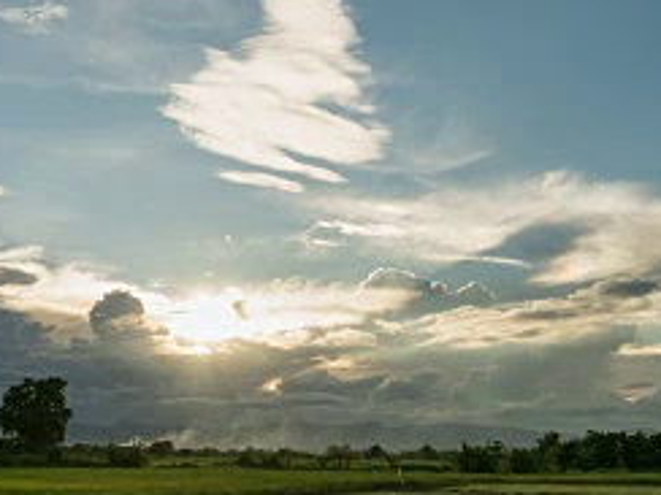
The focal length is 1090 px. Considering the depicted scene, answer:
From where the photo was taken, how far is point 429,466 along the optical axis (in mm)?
67542

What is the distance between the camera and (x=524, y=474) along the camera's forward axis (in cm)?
5590

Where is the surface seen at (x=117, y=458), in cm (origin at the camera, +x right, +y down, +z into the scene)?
(-1376, 1372, 6934)

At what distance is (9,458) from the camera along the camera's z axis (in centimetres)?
6903

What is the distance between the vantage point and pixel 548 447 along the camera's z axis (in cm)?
6434

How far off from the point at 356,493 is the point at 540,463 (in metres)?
27.1

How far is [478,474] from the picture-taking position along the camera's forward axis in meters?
55.7

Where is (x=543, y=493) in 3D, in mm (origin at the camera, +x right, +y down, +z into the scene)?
(6609, 7804, 35366)

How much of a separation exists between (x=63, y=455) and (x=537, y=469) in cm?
3193

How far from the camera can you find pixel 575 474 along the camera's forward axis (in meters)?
53.0

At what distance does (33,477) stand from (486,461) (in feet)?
83.9

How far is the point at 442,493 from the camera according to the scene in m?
36.2

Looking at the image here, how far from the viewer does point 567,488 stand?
1548 inches

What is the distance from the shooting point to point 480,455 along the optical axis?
2368 inches

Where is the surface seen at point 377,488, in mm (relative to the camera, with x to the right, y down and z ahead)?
(1685, 8928, 40658)
